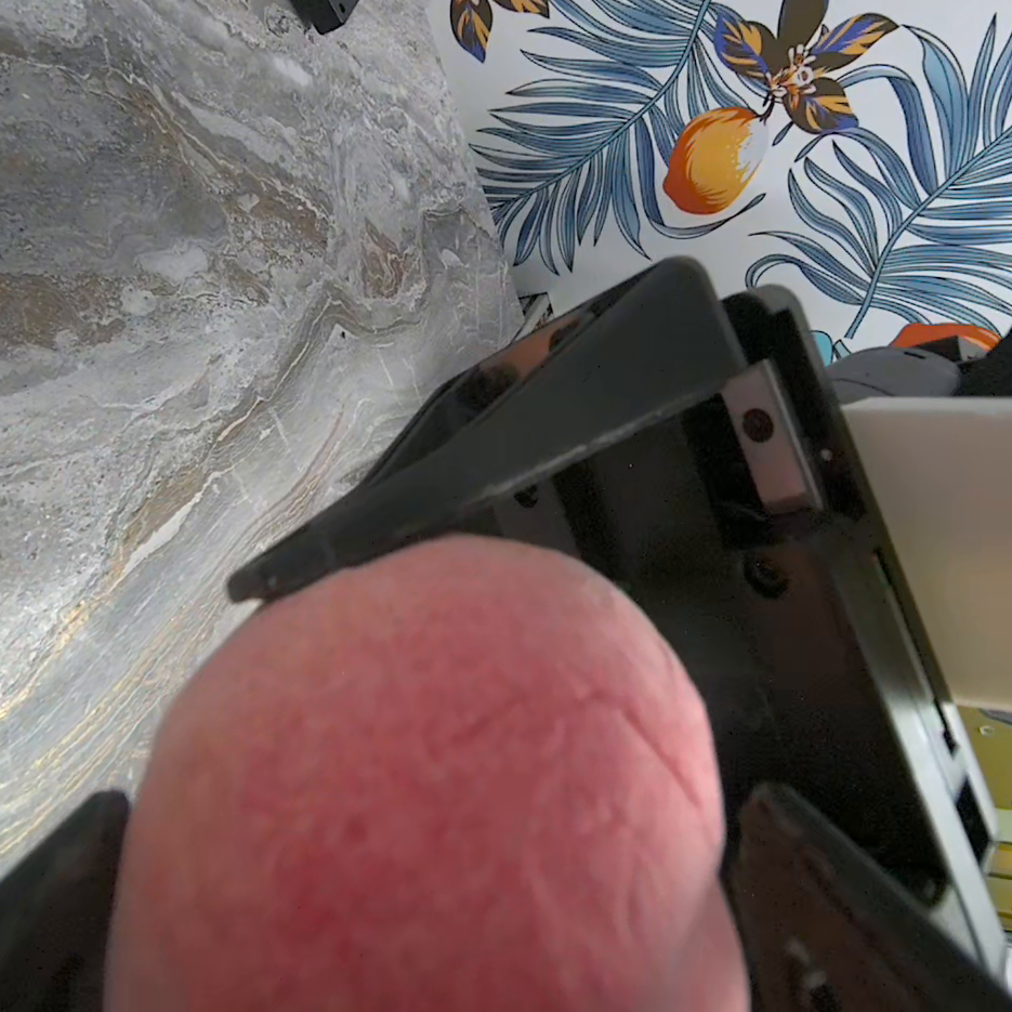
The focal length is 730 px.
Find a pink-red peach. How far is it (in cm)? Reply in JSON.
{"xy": [422, 908], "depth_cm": 6.6}
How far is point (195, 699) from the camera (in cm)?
8.0
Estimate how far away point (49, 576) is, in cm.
26.3
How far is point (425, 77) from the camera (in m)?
0.552
